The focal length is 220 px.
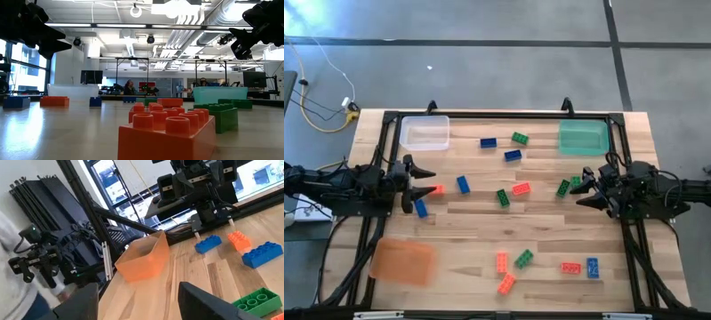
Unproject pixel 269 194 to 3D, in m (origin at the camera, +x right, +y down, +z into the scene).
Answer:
(0.393, -0.140, 0.723)

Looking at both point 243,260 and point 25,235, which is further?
point 25,235

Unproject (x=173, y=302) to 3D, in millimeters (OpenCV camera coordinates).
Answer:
(64, 130, 452)

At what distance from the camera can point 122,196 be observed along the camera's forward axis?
3.557 meters

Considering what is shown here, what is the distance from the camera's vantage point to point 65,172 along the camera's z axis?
2.344ft

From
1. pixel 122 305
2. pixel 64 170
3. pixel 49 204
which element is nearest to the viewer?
pixel 122 305

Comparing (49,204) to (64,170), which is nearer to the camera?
(64,170)

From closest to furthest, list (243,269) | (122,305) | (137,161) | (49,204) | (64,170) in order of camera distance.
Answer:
1. (243,269)
2. (122,305)
3. (64,170)
4. (49,204)
5. (137,161)

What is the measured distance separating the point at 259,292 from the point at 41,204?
2.815 m

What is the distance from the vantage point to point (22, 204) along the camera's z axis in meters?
2.709

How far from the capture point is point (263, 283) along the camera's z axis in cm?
38.6

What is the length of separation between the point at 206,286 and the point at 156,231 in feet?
1.109

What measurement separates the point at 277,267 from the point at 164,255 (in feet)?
1.016

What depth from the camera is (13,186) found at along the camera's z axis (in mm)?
2697

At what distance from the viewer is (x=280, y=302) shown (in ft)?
1.045

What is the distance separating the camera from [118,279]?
2.289 ft

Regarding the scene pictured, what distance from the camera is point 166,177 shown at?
0.567m

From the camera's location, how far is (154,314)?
440mm

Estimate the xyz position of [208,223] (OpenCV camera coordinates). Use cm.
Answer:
(20.8, -5.1, 72.0)

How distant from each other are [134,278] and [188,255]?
166 mm

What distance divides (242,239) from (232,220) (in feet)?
0.572

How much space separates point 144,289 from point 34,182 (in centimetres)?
272.9

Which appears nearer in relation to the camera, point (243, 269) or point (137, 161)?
point (243, 269)
